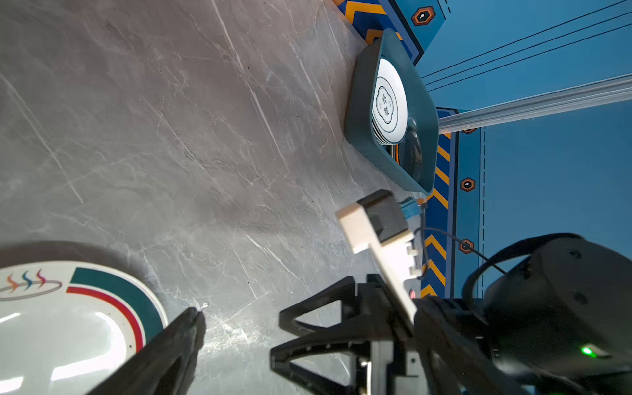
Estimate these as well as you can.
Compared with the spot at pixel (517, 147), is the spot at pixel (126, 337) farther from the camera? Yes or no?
No.
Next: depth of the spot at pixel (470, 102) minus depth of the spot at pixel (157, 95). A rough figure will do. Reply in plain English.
Roughly 49 cm.
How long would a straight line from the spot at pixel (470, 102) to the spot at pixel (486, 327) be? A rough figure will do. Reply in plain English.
My estimate is 79 cm.
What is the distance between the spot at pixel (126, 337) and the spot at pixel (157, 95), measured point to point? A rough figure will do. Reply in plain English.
Around 23 cm, point to point.
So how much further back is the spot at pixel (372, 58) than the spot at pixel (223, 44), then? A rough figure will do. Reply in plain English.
Roughly 14 cm farther from the camera.
